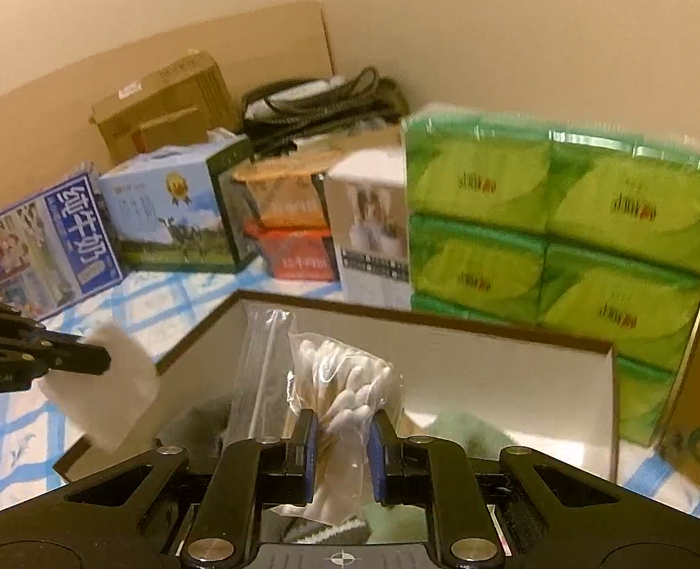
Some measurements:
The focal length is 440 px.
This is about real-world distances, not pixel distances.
**From the spot at pixel <263, 209>, how far is the spot at pixel <244, 108>?**
Around 96.1 centimetres.

**Please report the distance between the lens and the spot at pixel <244, 108>.**
Around 141.4 centimetres.

**Need the camera-distance difference: the spot at pixel <229, 380> minus the spot at pixel <12, 389>.**
Around 24.3 centimetres.

**Estimate the distance from the camera to the spot at pixel <203, 408>.**
Around 34.7 centimetres.

